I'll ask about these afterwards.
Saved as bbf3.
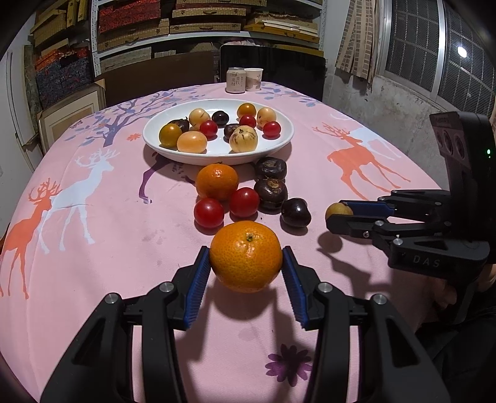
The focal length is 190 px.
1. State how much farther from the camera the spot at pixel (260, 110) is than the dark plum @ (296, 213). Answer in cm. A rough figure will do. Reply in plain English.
by 15 centimeters
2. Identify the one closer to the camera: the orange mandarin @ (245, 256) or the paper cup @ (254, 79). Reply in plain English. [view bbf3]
The orange mandarin is closer.
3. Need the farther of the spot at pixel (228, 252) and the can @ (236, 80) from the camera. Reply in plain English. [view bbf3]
the can @ (236, 80)
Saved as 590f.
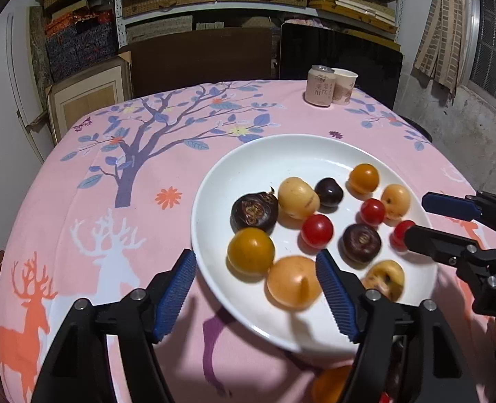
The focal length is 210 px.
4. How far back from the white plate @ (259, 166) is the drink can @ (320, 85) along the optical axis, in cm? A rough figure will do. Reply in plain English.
by 14 centimeters
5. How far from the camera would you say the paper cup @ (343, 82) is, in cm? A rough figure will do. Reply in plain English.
Looks like 40 centimeters.
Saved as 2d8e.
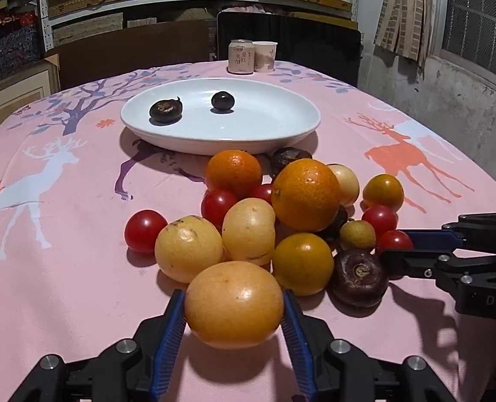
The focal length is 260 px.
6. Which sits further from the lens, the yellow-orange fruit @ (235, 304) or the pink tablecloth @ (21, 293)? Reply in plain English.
the pink tablecloth
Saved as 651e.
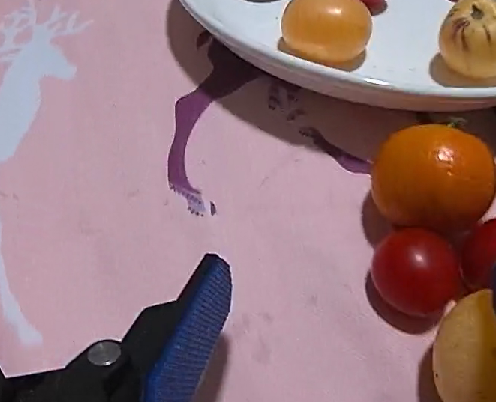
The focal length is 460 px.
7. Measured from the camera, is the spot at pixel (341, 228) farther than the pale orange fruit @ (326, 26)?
No
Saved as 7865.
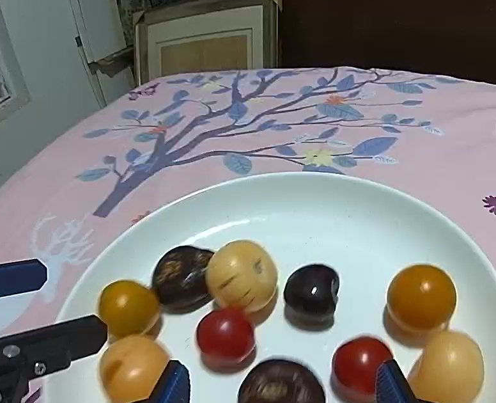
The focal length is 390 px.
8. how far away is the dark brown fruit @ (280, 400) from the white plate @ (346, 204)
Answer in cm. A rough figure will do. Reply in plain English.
Around 15 centimeters, point to point.
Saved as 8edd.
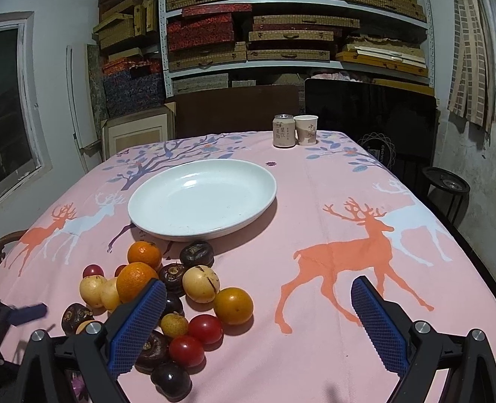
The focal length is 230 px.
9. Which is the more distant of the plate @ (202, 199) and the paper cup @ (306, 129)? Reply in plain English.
The paper cup sits farther back.
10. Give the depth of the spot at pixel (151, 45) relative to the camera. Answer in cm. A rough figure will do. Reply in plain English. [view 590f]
It's roughly 85 centimeters from the lens.
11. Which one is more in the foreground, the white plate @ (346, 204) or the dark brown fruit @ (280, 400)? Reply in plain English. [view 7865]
That's the dark brown fruit.
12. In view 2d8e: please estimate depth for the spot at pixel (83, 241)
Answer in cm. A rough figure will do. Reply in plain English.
17 centimeters.
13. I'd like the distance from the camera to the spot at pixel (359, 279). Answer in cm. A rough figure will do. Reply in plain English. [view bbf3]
I'd say 15 centimeters.
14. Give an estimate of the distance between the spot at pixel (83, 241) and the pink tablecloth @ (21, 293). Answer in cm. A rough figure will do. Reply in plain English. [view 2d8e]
Somewhere around 7 centimeters.
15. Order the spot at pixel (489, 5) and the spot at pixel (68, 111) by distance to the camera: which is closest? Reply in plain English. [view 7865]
The spot at pixel (489, 5) is closest.
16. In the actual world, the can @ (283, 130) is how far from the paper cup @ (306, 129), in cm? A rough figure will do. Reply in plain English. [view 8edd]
7 centimeters or so.
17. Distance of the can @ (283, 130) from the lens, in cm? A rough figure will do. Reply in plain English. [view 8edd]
I'd say 63 centimeters.
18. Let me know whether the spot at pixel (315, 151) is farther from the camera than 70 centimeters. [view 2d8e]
No
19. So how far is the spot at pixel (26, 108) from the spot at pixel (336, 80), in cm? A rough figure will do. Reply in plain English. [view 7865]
Close to 121 centimeters.
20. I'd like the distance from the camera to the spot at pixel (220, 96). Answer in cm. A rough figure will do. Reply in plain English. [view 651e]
I'd estimate 22 centimeters.
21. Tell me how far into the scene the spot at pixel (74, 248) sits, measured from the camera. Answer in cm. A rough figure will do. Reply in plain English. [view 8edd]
About 32 centimeters.
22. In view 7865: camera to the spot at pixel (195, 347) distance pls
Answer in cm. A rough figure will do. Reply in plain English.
The depth is 22 centimeters.
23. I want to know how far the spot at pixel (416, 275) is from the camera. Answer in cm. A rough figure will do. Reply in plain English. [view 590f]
Roughly 15 centimeters.
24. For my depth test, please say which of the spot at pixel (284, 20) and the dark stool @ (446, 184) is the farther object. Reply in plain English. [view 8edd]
I'd go with the spot at pixel (284, 20).
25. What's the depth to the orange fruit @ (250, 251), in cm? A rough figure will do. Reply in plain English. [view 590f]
It's about 15 centimeters away.
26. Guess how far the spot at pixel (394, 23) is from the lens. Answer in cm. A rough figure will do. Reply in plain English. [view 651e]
Maybe 24 centimeters.
